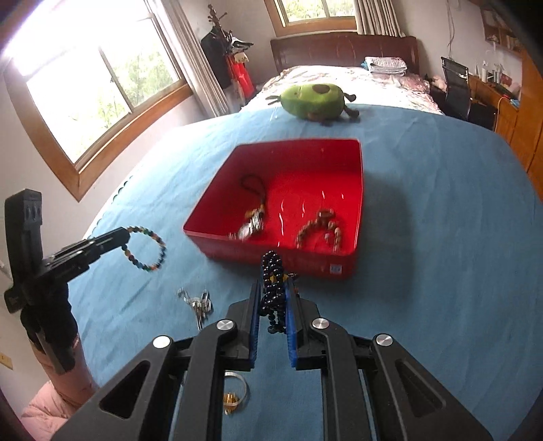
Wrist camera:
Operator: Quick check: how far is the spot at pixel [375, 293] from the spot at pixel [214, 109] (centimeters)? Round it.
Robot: 217 centimeters.
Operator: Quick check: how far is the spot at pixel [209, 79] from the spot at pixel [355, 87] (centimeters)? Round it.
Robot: 140 centimeters.
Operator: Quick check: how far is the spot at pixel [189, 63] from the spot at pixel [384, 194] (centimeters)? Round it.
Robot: 205 centimeters.
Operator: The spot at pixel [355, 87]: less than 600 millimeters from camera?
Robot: No.
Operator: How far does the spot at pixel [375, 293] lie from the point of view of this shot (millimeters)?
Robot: 234 millimeters.
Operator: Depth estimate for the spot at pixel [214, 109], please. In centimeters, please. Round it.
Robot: 180 centimeters.
